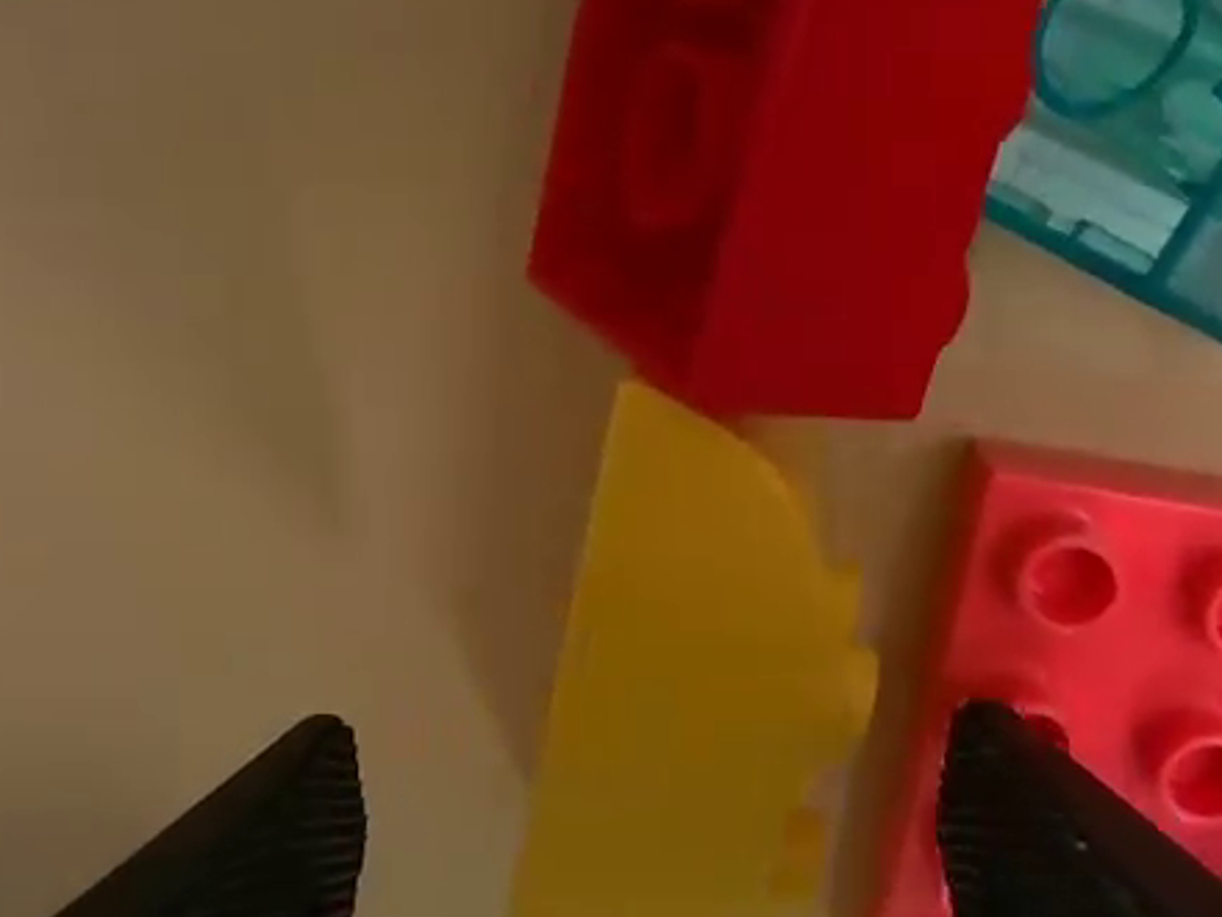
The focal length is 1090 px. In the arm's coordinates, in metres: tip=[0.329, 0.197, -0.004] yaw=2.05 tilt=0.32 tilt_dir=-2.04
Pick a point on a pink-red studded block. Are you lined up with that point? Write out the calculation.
Pink-red studded block: pixel (1126, 657)
Where the gripper would land: (654, 768)
Gap right in the picture ≈ 0.041 m
Gap up in the picture ≈ 0.008 m
Picture right, in the arm's axes = (cos(yaw), sin(yaw)) = (cos(2.05), sin(2.05)) = (-0.461, 0.887)
Picture up, in the arm's axes = (-sin(yaw), cos(yaw)) = (-0.887, -0.461)
Move = gap right × picture right + gap up × picture up = 0.041 × (-0.461, 0.887) + 0.008 × (-0.887, -0.461) = (-0.026, 0.033) m
Goal = tip + move = (0.329, 0.197) + (-0.026, 0.033) = (0.303, 0.230) m
Length of the move = √((-0.026)² + 0.033²) = 0.042 m
Lined up (within 0.02 m)? 0.042 ≥ 0.02, so no
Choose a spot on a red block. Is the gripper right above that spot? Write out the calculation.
Red block: pixel (859, 118)
Where the gripper would land: (654, 768)
Gap right in the picture ≈ 0.016 m
Gap up in the picture ≈ 0.055 m
Picture right, in the arm's axes = (cos(yaw), sin(yaw)) = (cos(2.05), sin(2.05)) = (-0.461, 0.887)
Picture up, in the arm's axes = (-sin(yaw), cos(yaw)) = (-0.887, -0.461)
Move = gap right × picture right + gap up × picture up = 0.016 × (-0.461, 0.887) + 0.055 × (-0.887, -0.461) = (-0.056, -0.011) m
Goal = tip + move = (0.329, 0.197) + (-0.056, -0.011) = (0.273, 0.186) m
Length of the move = √((-0.056)² + (-0.011)²) = 0.057 m
Lined up (within 0.02 m)? 0.057 ≥ 0.02, so no
